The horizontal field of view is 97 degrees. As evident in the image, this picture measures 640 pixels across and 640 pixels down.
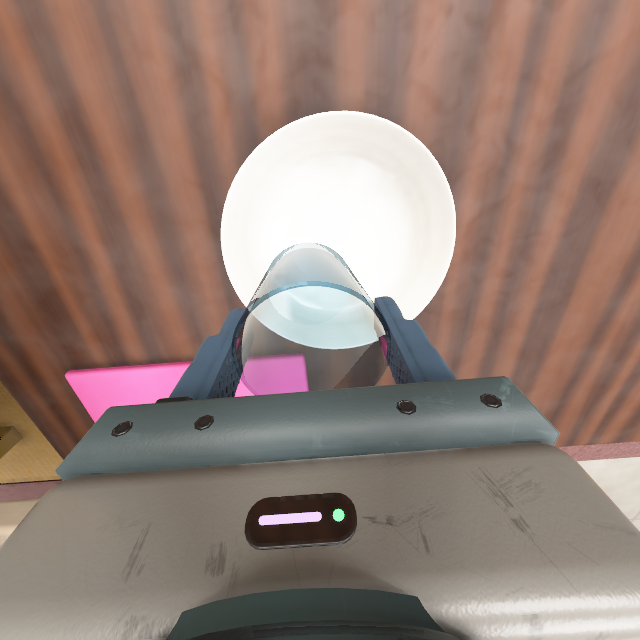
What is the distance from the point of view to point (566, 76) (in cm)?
21.4

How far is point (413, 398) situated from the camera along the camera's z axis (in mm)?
72

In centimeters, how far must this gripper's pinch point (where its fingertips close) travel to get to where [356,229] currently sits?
12.9

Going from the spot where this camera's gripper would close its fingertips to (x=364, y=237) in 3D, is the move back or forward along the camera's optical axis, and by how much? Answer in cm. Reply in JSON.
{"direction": "forward", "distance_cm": 9.7}

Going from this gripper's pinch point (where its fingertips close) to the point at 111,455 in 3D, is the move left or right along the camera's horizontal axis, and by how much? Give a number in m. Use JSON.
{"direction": "left", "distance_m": 0.043}

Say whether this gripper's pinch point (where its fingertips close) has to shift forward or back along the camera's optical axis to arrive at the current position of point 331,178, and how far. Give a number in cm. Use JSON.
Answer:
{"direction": "forward", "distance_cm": 7.0}

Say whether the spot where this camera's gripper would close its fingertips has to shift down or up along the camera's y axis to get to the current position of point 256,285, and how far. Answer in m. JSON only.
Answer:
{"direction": "up", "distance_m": 0.030}

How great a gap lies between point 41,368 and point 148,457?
396 millimetres

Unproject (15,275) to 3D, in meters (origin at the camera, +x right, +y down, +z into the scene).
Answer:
(-0.301, -0.044, 0.277)

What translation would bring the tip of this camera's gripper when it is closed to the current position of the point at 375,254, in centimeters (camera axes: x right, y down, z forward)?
(5.7, -6.1, 10.5)

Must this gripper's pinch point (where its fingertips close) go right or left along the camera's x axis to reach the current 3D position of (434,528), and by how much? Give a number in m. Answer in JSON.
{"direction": "right", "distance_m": 0.023}

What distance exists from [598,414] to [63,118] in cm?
67.6

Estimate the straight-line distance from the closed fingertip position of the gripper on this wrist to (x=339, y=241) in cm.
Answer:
12.4

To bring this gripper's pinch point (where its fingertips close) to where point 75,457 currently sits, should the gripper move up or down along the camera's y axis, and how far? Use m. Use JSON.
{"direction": "down", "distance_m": 0.033}

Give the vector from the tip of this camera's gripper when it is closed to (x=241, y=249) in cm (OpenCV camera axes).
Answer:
(-6.1, -5.8, 7.1)

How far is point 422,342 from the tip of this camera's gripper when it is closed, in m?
0.068

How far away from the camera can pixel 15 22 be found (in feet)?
0.633

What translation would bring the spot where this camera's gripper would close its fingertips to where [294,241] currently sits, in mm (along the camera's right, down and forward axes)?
(-19, -72, 97)

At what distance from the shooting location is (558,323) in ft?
1.044

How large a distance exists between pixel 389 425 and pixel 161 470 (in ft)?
0.168
